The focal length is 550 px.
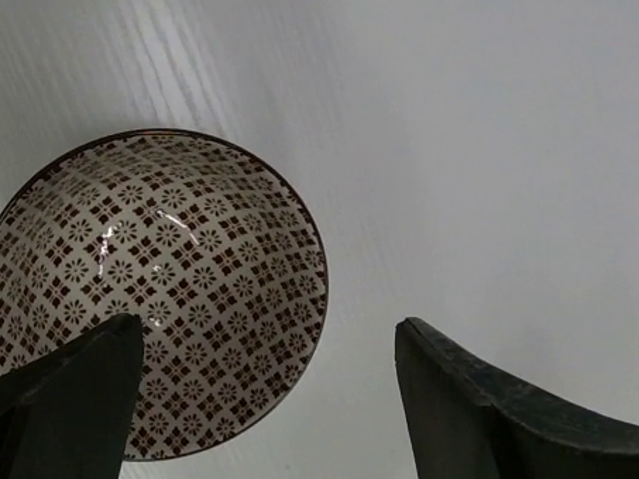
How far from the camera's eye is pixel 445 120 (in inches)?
10.72

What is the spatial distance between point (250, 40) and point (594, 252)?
0.233 metres

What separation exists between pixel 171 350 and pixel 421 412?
5.27 inches

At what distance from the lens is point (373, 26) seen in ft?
0.814

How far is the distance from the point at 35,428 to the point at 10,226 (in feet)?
0.297

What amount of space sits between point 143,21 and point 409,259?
6.42 inches

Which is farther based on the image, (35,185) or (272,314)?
(272,314)

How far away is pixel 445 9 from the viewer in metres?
0.259

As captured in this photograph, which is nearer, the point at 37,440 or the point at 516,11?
the point at 37,440

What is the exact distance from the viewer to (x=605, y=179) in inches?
12.62

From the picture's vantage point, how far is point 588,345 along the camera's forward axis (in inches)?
13.66

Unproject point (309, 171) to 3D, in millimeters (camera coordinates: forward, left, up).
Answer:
(251, 5, 31)

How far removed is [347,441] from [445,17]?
0.217 m

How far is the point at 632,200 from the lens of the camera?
1.092ft

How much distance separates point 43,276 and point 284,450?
5.96 inches

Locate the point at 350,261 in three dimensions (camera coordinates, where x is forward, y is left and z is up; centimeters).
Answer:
(26.9, -1.5, -1.1)

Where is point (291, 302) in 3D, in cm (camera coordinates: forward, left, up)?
(21.0, 1.1, -2.4)

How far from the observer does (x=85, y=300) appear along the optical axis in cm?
21.3

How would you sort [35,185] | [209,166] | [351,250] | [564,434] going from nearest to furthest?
1. [564,434]
2. [35,185]
3. [209,166]
4. [351,250]

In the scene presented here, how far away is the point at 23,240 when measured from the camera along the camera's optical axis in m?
0.170

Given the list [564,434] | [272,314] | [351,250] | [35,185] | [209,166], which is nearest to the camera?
[564,434]

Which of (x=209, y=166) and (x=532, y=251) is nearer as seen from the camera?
(x=209, y=166)

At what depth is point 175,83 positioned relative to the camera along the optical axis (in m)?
0.221
